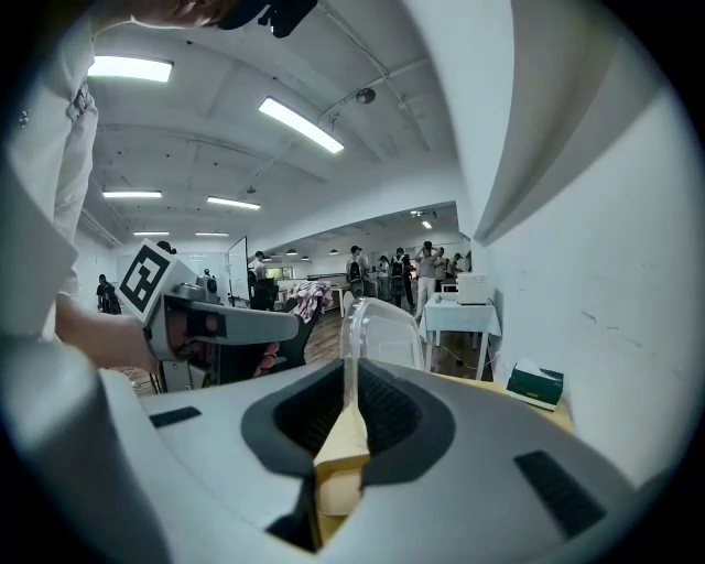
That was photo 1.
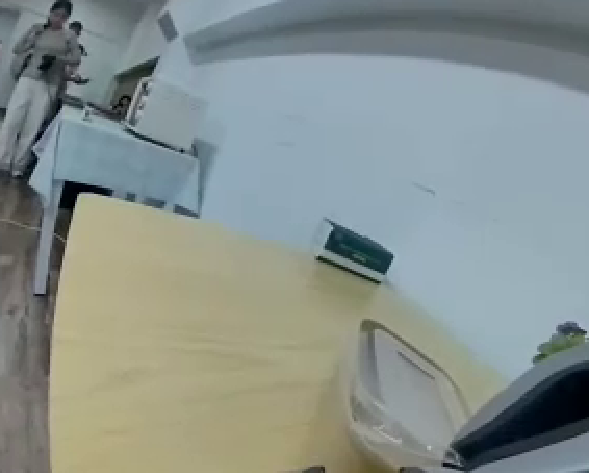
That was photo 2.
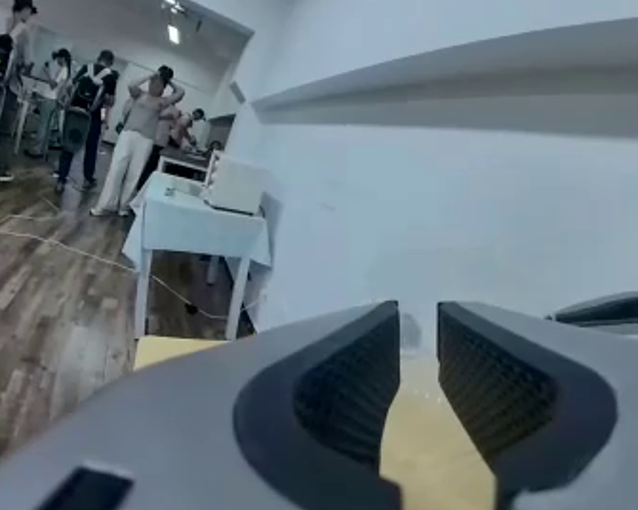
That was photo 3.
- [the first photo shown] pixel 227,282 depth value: 16.7 feet
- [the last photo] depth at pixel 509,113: 1.6 feet
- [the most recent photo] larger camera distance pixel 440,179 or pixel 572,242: pixel 440,179
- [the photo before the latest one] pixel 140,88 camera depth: 4.9 feet
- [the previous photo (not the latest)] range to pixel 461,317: 1.9 feet
